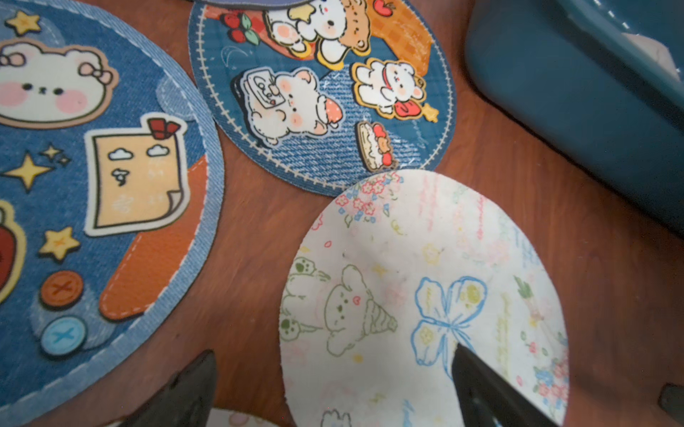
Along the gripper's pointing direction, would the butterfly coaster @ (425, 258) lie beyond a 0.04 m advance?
yes

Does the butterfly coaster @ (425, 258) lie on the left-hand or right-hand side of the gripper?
right

